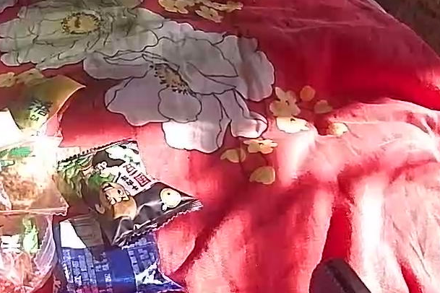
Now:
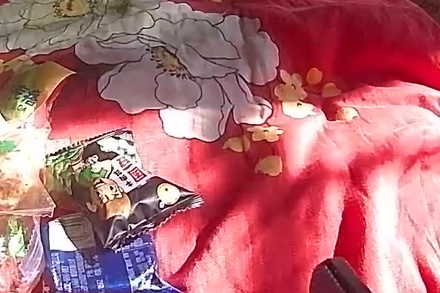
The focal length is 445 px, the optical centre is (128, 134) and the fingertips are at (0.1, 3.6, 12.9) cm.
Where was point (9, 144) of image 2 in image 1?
[24, 150]
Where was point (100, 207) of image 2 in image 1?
[108, 209]
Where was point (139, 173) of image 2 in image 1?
[144, 179]
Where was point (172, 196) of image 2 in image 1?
[173, 200]
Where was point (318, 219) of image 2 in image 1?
[308, 224]
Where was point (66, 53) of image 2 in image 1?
[74, 67]
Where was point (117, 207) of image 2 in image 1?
[124, 209]
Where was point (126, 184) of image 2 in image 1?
[132, 188]
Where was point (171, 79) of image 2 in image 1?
[173, 95]
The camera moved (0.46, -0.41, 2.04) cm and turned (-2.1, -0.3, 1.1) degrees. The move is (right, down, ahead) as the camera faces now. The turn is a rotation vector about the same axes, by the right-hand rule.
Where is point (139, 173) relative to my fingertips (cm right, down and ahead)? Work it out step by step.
In image 1: (144, 179)
Lens distortion: small
Corrected for the turn = (144, 179) rotated by (2.1, 0.3, -1.1) degrees = (147, 162)
Disparity in y = 162 - 173 = -11 px
Pixels from centre = 162 - 134 = 28 px
Depth = (focal length * move down - pixels from centre * move ahead) / disparity = (445 * (-0.41) - 28 * 2.04) / (-11) = (-182.45 - 57.12) / (-11) = -239.57 / (-11) = 21.8 cm
Right of the camera = (x - centre x) * depth / focal length = (139 - 128) * 21.8 / 445 = 0.5 cm
Down from the camera = (y - centre y) * depth / focal length = (173 - 134) * 21.8 / 445 = 1.9 cm
Offset = (right, down, depth) - fingertips = (0.5, 1.9, 21.8) - (0.1, 3.6, 12.9) = (0.4, -1.7, 8.9) cm
Between the fingers? no
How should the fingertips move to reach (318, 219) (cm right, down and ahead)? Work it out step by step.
In image 1: (308, 224)
Lens distortion: large, but it has little effect on this depth
Corrected for the turn = (308, 224) rotated by (2.1, 0.3, -1.1) degrees = (311, 204)
Disparity in y = 204 - 219 = -15 px
Pixels from centre = 204 - 134 = 70 px
Depth = (focal length * move down - pixels from centre * move ahead) / disparity = (445 * (-0.41) - 70 * 2.04) / (-15) = (-182.45 - 142.8) / (-15) = -325.25 / (-15) = 21.7 cm
Right of the camera ≈ 10.1 cm
Down from the camera ≈ 4.5 cm
Offset = (right, down, depth) - fingertips = (10.1, 4.5, 21.7) - (0.1, 3.6, 12.9) = (10.0, 0.9, 8.8) cm
Between the fingers? no
